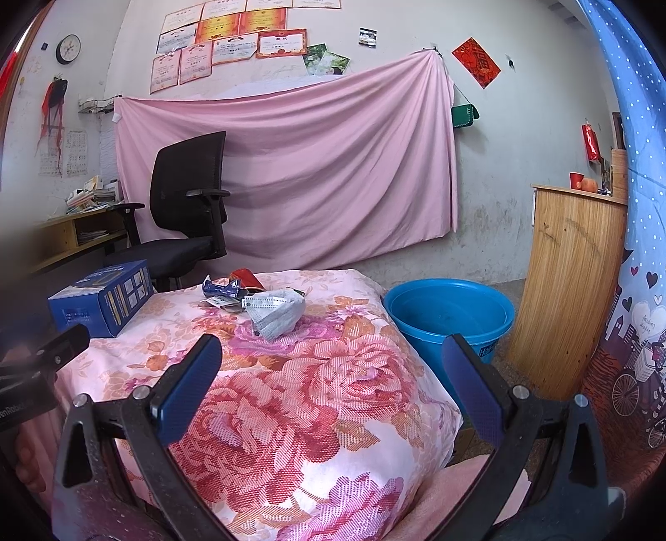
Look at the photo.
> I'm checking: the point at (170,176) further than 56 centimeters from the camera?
yes
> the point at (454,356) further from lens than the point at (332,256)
no
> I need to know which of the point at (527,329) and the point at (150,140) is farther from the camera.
the point at (150,140)
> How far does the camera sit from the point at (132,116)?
about 92.2 centimeters
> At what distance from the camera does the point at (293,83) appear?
about 108.4 centimeters
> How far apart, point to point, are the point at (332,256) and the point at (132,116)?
about 142.6 centimeters
